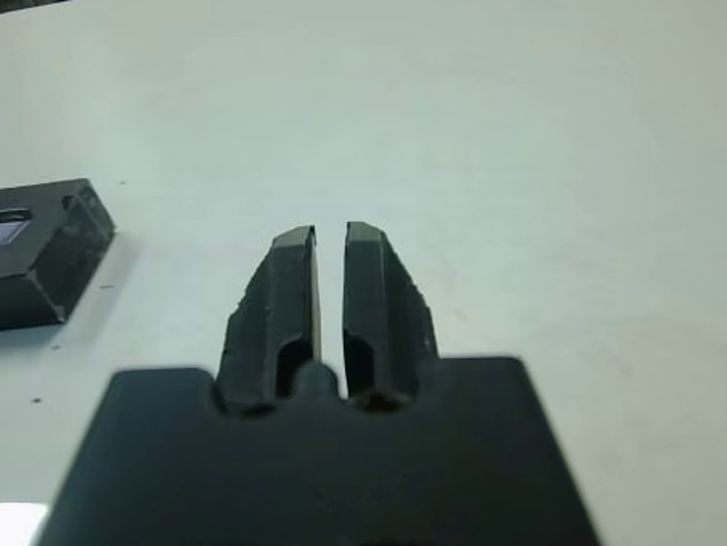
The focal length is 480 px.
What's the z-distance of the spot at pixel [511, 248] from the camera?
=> 16.4 centimeters
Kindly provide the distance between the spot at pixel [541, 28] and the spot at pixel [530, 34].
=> 1.4 centimeters
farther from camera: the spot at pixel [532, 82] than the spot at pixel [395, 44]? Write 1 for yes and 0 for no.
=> 0
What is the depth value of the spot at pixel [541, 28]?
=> 30.6 centimeters
